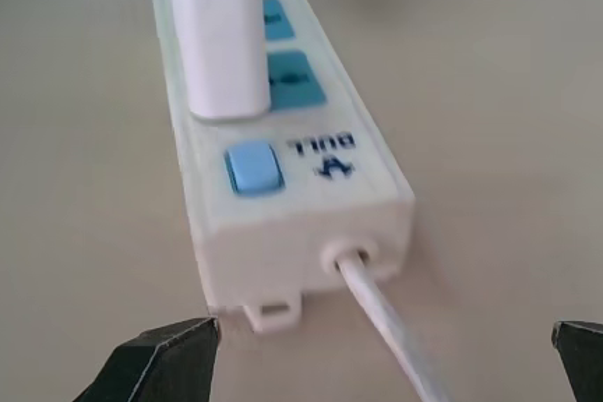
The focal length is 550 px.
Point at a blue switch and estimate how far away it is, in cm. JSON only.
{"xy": [254, 170], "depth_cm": 14.7}
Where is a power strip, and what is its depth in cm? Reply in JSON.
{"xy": [293, 189], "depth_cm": 14.7}
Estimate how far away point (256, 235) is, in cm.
14.1
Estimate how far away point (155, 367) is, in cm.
7.2
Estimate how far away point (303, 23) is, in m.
0.20
